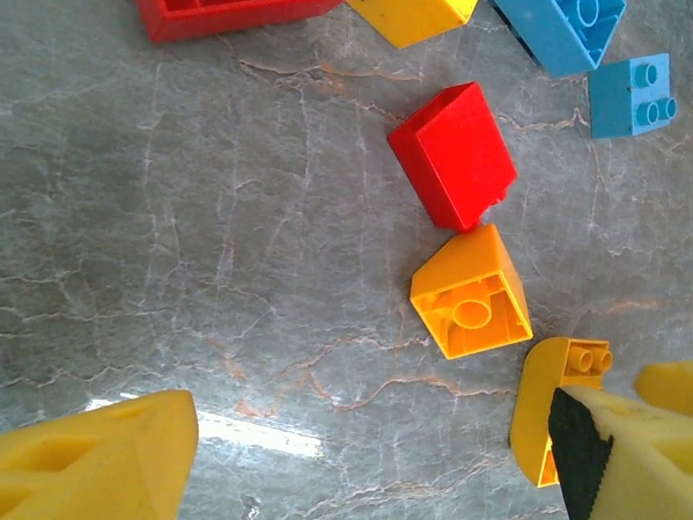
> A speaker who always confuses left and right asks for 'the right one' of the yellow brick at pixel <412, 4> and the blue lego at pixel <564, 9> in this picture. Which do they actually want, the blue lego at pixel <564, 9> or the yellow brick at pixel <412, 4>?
the yellow brick
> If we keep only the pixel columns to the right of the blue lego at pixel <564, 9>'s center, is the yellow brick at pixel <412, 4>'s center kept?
no
